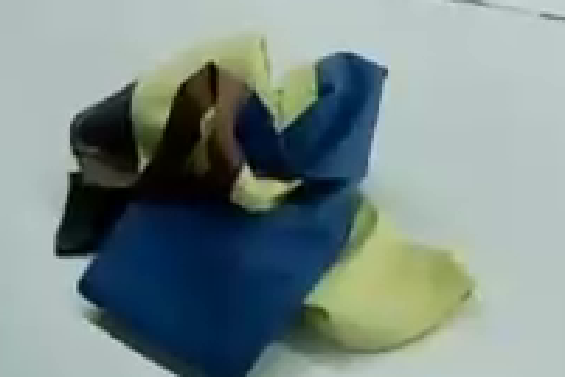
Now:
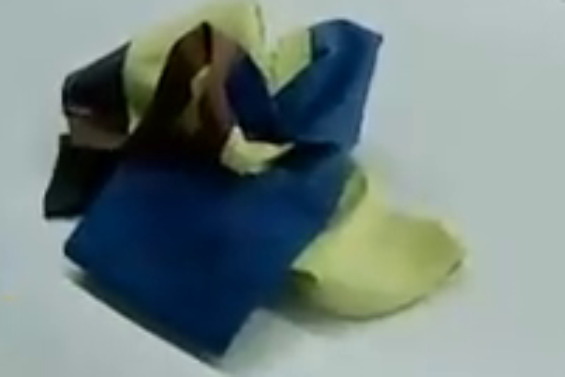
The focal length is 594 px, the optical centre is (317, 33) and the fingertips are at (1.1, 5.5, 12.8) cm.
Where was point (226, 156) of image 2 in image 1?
[235, 194]
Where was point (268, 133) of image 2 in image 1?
[276, 171]
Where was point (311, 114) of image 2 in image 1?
[318, 150]
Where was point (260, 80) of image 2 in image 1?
[267, 118]
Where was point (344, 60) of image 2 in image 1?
[349, 96]
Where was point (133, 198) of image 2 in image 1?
[145, 236]
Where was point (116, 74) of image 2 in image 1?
[124, 114]
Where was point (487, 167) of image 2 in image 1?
[495, 195]
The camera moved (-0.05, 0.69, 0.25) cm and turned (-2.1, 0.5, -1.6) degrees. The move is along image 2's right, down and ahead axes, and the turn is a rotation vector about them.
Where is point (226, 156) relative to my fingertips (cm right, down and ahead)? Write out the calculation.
In image 1: (235, 194)
Lens distortion: too large to triangulate
Depth ≈ 26.6 cm
Right of the camera ≈ -4.2 cm
Down from the camera ≈ 5.6 cm
From the fingertips = (right, down, depth) - fingertips = (-4.2, 5.6, 26.6) - (1.1, 5.5, 12.8) = (-5.3, 0.1, 13.8) cm
Would closing now pinch that exact spot? no
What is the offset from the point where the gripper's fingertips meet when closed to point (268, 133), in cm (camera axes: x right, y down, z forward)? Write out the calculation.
In image 1: (276, 171)
Lens distortion: small
Corrected for the turn = (276, 171) rotated by (2.1, -0.5, 1.6) degrees = (268, 147)
Shift in y = 147 - 133 = 14 px
Pixels from centre = 147 - 33 = 114 px
Depth = (focal length × move down - pixels from centre × move ahead) / shift = (594 × 0.69 - 114 × 0.25) / 14 = (409.86 - 28.5) / 14 = 381.36 / 14 = 27.2 cm
Right of the camera = (x - centre x) × depth / focal length = (268 - 317) × 27.2 / 594 = -2.2 cm
Down from the camera = (y - centre y) × depth / focal length = (133 - 33) × 27.2 / 594 = 4.6 cm
From the fingertips = (right, down, depth) - fingertips = (-2.2, 4.6, 27.2) - (1.1, 5.5, 12.8) = (-3.3, -0.9, 14.4) cm
Would closing now pinch that exact spot? no
